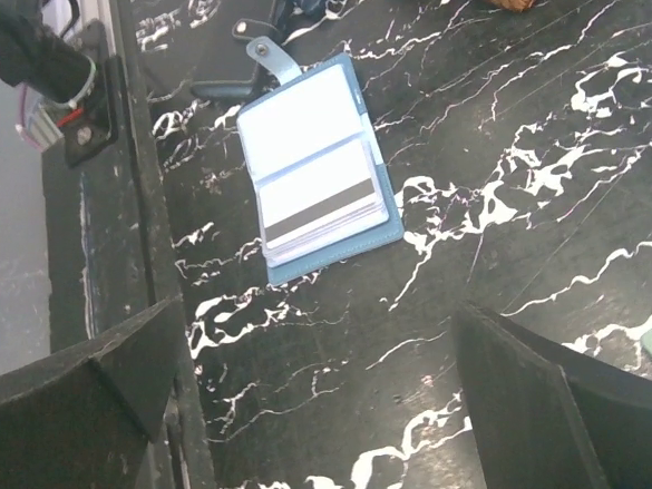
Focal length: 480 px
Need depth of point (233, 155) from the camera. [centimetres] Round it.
It's about 41 centimetres away.
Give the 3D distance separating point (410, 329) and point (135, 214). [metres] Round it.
Straight line: 0.29 metres.
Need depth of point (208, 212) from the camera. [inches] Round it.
16 inches or so.
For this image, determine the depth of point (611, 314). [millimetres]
About 247 millimetres.
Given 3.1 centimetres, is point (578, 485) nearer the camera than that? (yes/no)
no
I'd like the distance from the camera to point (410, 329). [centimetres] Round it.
Its depth is about 29 centimetres.
